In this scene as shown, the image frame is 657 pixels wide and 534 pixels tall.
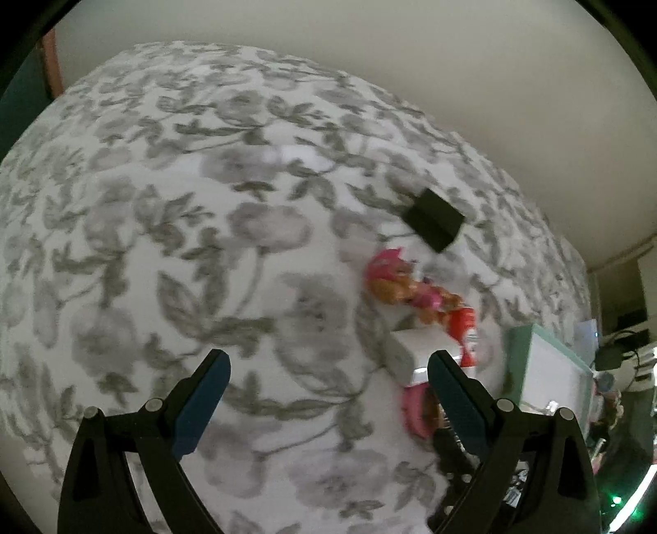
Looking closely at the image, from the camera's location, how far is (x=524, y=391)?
0.209 m

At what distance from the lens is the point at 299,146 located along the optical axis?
21.9 centimetres

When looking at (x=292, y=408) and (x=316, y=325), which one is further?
(x=316, y=325)

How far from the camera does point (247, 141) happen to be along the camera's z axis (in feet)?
0.710

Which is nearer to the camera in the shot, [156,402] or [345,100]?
[156,402]

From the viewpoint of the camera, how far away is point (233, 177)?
0.199 metres

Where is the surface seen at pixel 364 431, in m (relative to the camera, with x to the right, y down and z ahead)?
(0.028, 0.111, 0.163)

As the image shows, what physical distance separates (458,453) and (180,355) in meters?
0.199

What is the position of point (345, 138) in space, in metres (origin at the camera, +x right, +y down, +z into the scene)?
(0.021, -0.161, 0.249)

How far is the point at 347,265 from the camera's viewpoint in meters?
0.201

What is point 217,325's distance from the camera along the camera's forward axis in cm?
16.1

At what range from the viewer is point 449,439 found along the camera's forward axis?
134mm

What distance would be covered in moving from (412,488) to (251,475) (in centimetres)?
13.4

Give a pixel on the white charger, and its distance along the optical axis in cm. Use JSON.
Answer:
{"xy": [411, 353], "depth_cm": 15.0}

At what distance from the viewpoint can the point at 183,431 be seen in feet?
0.202

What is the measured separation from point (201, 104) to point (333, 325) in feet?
0.975

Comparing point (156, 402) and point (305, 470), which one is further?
point (305, 470)

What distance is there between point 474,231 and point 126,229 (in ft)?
1.157
